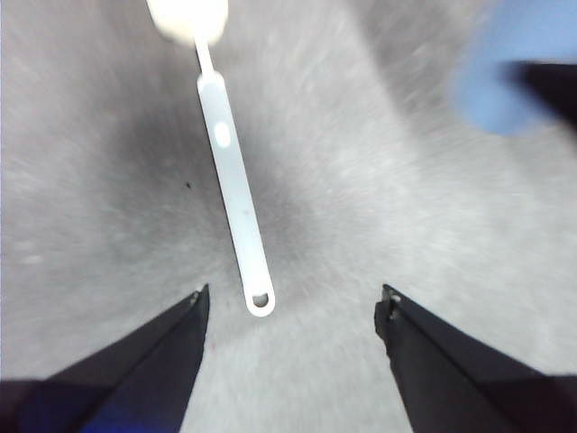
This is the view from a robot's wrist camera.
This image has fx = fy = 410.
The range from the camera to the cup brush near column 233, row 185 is 29.1 centimetres.
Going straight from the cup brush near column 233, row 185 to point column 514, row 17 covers 19.0 centimetres.
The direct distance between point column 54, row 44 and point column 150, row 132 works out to 9.0 centimetres.
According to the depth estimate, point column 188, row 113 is 29.9 centimetres from the camera.
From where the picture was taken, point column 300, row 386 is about 27.4 centimetres away.
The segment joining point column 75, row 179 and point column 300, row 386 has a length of 20.2 centimetres.
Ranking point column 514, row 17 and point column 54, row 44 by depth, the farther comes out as point column 54, row 44.
